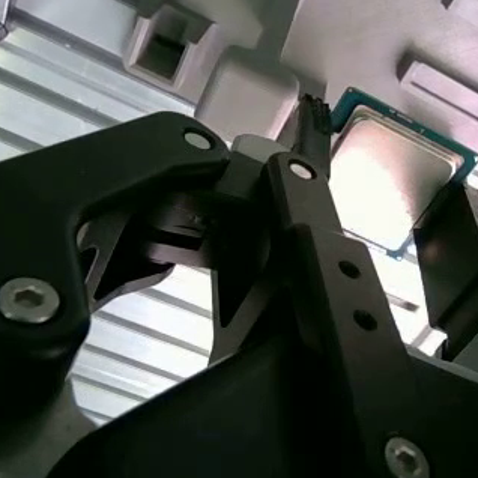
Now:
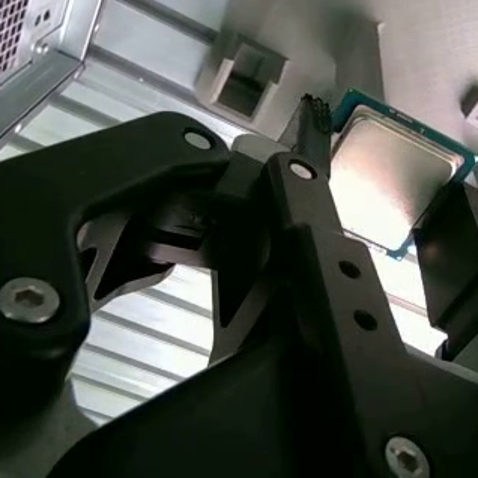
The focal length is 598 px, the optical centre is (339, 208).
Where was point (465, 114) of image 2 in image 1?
[399, 80]
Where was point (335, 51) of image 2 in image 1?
[263, 14]
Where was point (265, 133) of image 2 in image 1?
[196, 101]
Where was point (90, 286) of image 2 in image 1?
on the gripper
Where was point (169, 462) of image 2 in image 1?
on the gripper
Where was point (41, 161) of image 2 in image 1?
on the gripper
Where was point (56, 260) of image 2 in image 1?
on the gripper
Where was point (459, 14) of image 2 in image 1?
out of view
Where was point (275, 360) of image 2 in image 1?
on the gripper
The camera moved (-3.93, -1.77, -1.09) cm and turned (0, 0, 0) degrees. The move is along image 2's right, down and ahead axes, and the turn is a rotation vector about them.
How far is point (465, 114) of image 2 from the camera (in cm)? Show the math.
Match in image 1: (399, 80)
Lens distortion: small
Corrected for the turn = (399, 80) rotated by (0, 0, 0) degrees = (399, 80)
Parallax in x = 399 - 465 = -66 px
Pixels from centre = 399 - 339 = 60 px
Depth = (focal length · move right - pixels from centre · move ahead) / parallax = (598 · (-3.93) - 60 · (-1.09)) / (-66) = (-2350.14 - (-65.4)) / (-66) = -2284.74 / (-66) = 34.6 cm
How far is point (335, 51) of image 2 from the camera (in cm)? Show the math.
Match in image 1: (263, 14)
Lens distortion: small
Corrected for the turn = (263, 14) rotated by (0, 0, 0) degrees = (263, 14)
Parallax in x = 263 - 335 = -72 px
Pixels from centre = 263 - 339 = -76 px
Depth = (focal length · move right - pixels from centre · move ahead) / parallax = (598 · (-3.93) - (-76) · (-1.09)) / (-72) = (-2350.14 - 82.84) / (-72) = -2432.98 / (-72) = 33.8 cm
